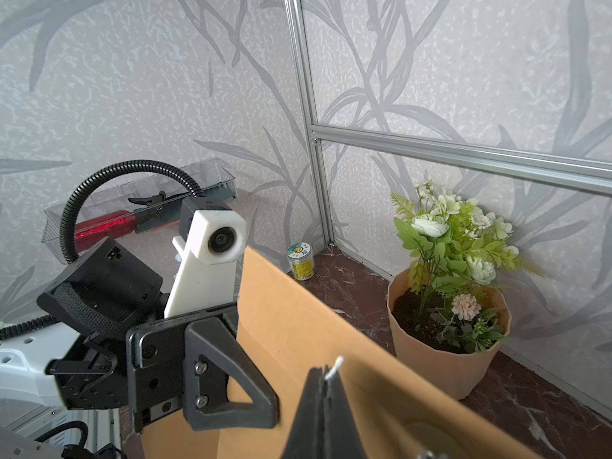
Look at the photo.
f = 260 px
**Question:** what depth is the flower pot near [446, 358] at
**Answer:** 380 mm

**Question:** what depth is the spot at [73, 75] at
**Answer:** 509 mm

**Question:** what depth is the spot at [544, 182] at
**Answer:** 393 mm

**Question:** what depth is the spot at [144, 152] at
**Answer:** 607 mm

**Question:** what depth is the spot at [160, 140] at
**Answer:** 618 mm

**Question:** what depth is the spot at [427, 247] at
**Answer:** 436 mm

